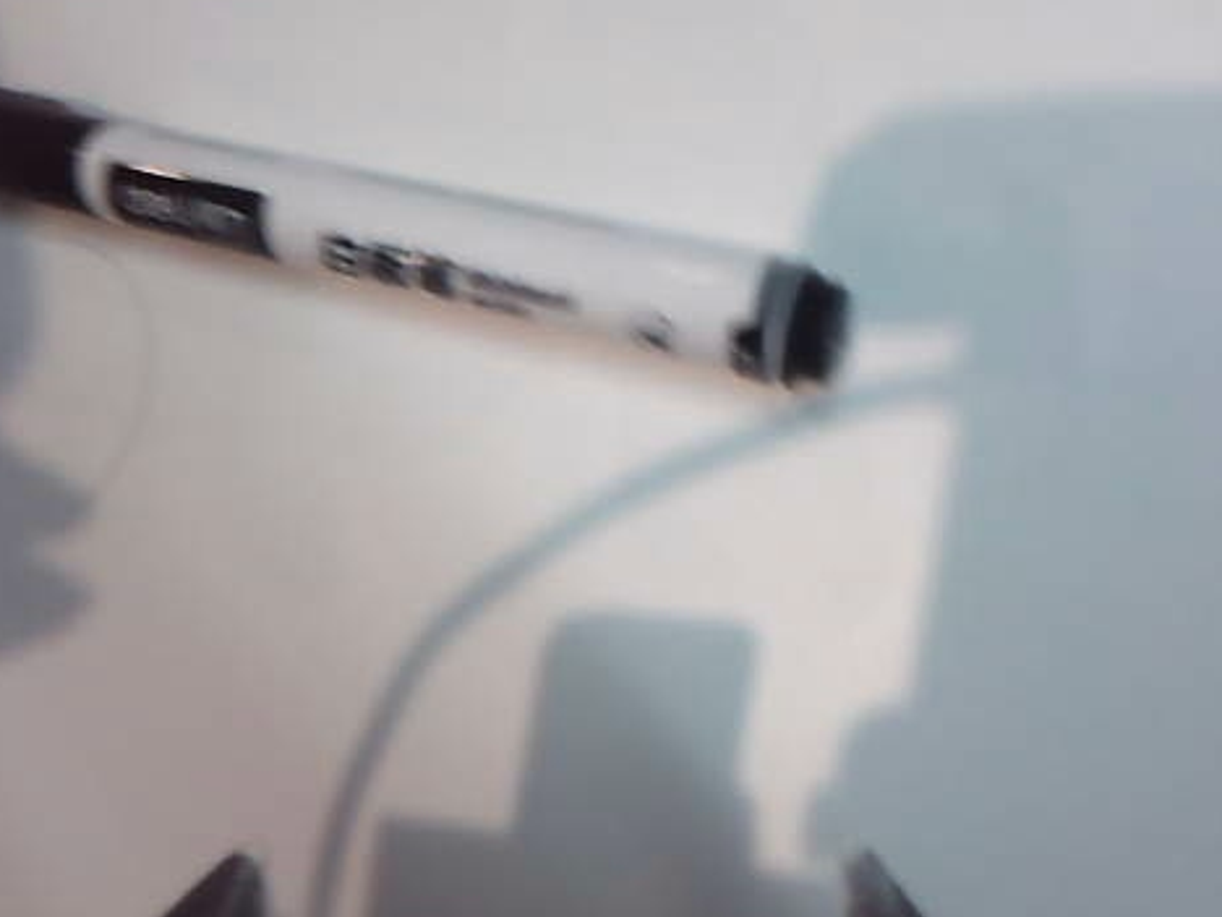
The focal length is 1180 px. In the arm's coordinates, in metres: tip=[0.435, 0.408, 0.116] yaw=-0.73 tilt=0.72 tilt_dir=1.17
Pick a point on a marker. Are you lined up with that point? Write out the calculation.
Marker: at (706, 301)
Where the gripper would land if lowered straight down: (731, 738)
Gap right in the image ≈ 0.000 m
Gap up in the image ≈ 0.054 m
Image right, in the arm's axes = (cos(yaw), sin(yaw)) = (cos(-0.73), sin(-0.73)) = (0.745, -0.667)
Image up, in the arm's axes = (-sin(yaw), cos(yaw)) = (0.667, 0.745)
Move = gap right × image right + gap up × image up = 0.000 × (0.745, -0.667) + 0.054 × (0.667, 0.745) = (0.036, 0.040) m
Goal = tip + move = (0.435, 0.408) + (0.036, 0.040) = (0.471, 0.448) m
Distance to move = √(0.036² + 0.040²) = 0.054 m
Lined up (within 0.02 m)? 0.054 ≥ 0.02, so no
